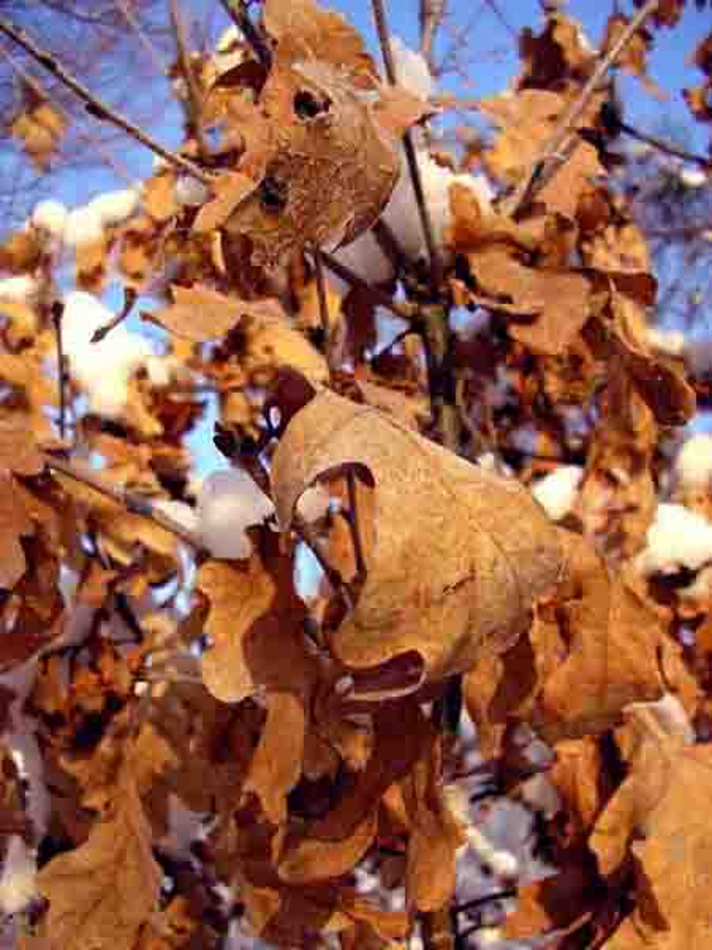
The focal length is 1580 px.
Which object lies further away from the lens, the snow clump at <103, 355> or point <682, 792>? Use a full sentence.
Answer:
Depth comparison of the snow clump at <103, 355> and point <682, 792>: the farther is the snow clump at <103, 355>.
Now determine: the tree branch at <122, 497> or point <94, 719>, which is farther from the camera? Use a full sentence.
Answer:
In this photo, of the tree branch at <122, 497> and point <94, 719>, the more distant one is point <94, 719>.
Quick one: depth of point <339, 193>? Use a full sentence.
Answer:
The camera depth at point <339, 193> is 41.1 cm.
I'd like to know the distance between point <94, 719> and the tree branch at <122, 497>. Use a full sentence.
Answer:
In the real scene, point <94, 719> and the tree branch at <122, 497> are separated by 19.8 cm, point to point.
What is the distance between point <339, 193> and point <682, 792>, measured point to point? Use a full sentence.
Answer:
The 3D distance between point <339, 193> and point <682, 792> comes to 24.0 cm.
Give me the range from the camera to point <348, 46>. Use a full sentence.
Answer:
The camera depth at point <348, 46> is 47.8 cm.
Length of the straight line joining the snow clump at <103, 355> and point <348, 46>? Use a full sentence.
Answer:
The actual distance between the snow clump at <103, 355> and point <348, 46> is close to 34.5 cm.
